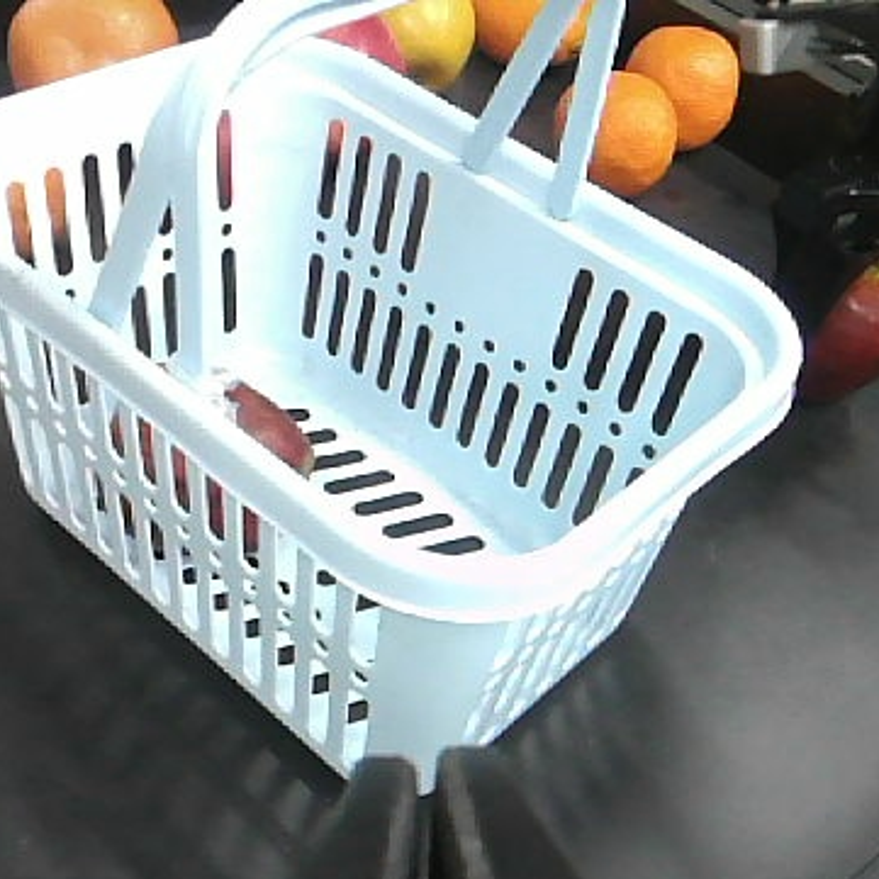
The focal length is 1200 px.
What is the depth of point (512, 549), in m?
0.52
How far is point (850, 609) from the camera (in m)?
0.53
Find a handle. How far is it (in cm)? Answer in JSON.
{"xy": [193, 103], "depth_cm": 28.3}
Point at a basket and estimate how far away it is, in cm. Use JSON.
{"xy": [517, 366], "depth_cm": 49.6}
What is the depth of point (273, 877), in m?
0.40
